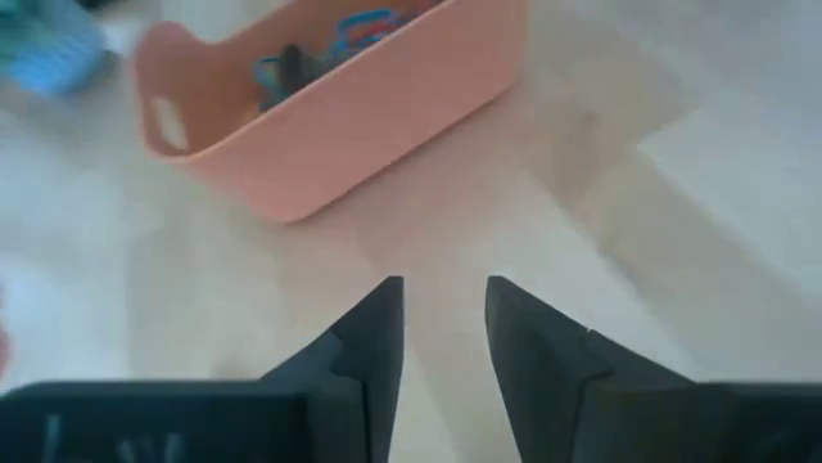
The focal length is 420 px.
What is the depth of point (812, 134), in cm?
18.4
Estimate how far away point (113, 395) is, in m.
0.034
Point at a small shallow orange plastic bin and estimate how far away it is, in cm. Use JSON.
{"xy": [289, 156], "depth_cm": 18.9}
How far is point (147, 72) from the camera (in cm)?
23.5
